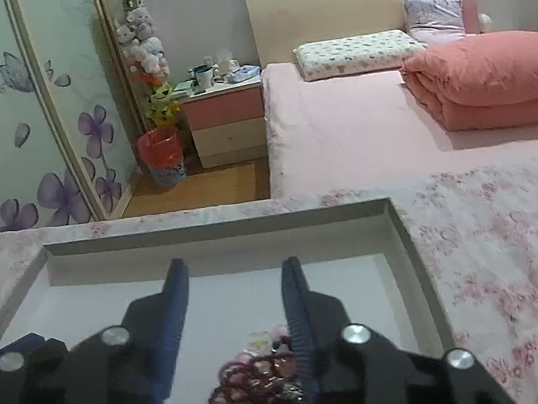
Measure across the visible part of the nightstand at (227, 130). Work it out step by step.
Real size ≈ 47.0 cm
Edge pixels: (218, 83), (234, 162)
Size in the image = √((234 − 218)² + (162 − 83)²) = 81 px
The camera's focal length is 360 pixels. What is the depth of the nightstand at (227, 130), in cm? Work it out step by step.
Distance from the camera = focal length × real size / size in the image = 360 × 47.0 / 81 = 208.9 cm
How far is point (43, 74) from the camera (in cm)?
135.5
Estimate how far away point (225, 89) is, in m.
1.867
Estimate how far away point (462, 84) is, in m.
0.870
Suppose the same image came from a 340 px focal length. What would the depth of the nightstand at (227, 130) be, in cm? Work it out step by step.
Distance from the camera = focal length × real size / size in the image = 340 × 47.0 / 81 = 197.3 cm
